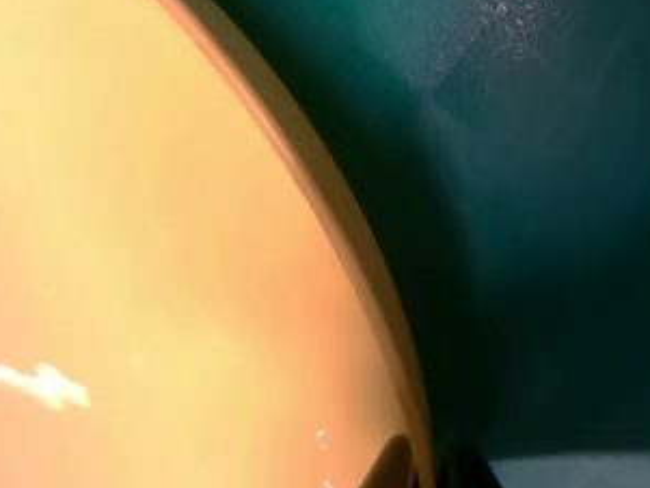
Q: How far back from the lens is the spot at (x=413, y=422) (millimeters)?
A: ~96 mm
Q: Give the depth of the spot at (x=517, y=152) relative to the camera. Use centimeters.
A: ~8.2 cm
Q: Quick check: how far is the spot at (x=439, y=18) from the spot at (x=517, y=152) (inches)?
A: ~0.7 in
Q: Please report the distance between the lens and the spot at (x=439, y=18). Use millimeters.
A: ~80 mm
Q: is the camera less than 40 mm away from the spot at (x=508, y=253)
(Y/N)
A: N
